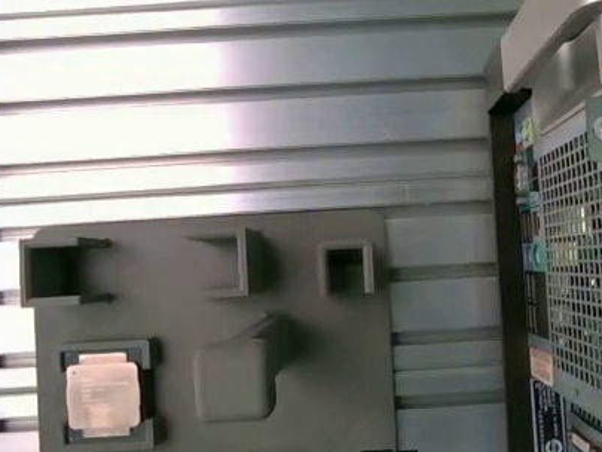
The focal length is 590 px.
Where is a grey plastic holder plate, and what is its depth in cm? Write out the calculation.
Pixel: (332, 415)
Endpoints: (39, 397), (391, 378)
Span in pixels = √((391 − 39)² + (397 − 378)²) = 353 px
True span ≈ 21.6 cm
Distance from the camera = focal length × true span ÷ span in pixels = 590 × 21.6 ÷ 353 = 36.1 cm
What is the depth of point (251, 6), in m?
0.374
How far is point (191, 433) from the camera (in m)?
0.359
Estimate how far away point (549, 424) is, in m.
0.349
